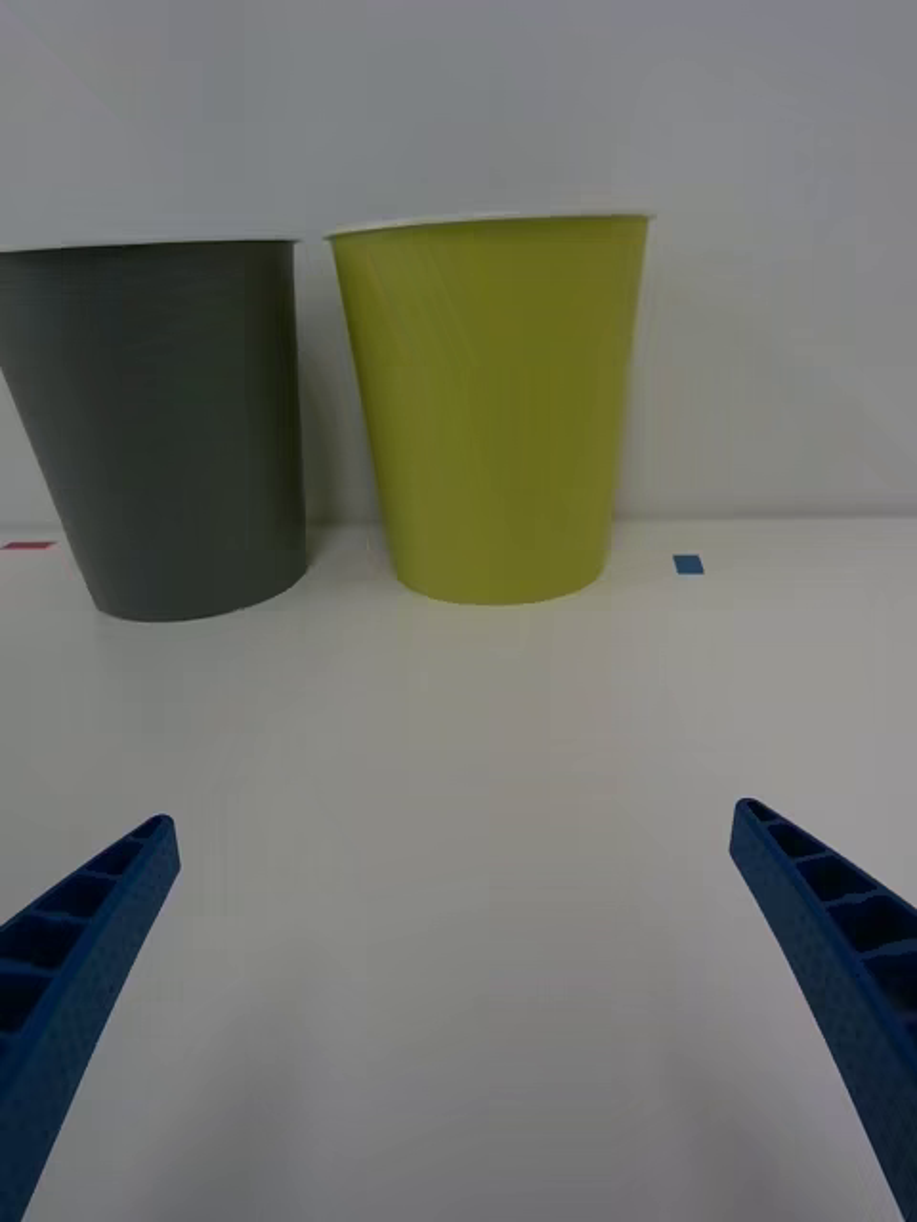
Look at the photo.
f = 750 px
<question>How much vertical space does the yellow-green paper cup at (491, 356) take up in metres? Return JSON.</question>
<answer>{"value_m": 0.223}</answer>
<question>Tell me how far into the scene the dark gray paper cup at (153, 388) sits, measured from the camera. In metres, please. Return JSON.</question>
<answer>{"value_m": 0.424}</answer>
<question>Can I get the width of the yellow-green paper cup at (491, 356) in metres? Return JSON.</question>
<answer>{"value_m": 0.167}</answer>
